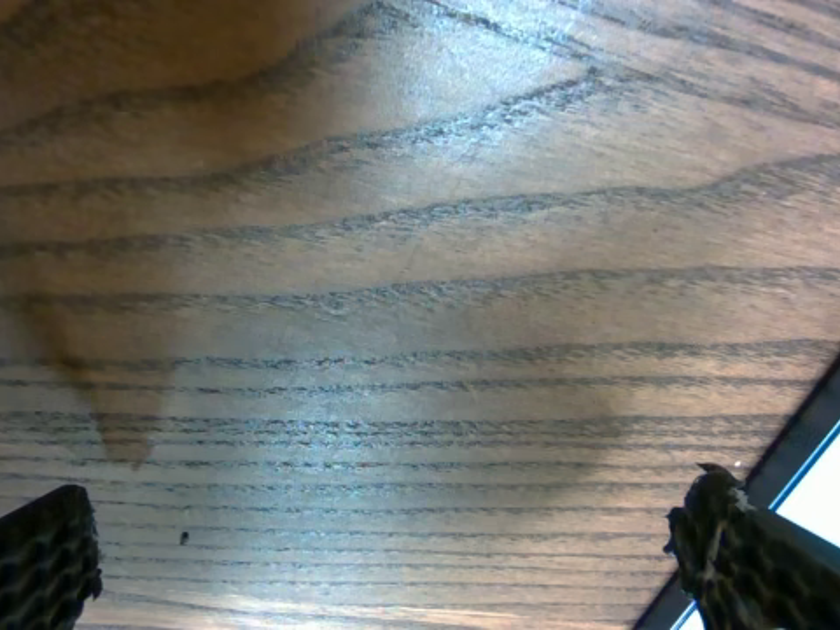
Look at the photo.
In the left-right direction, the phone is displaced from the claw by 10.4 centimeters to the right.
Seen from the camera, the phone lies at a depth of 12.4 centimeters.
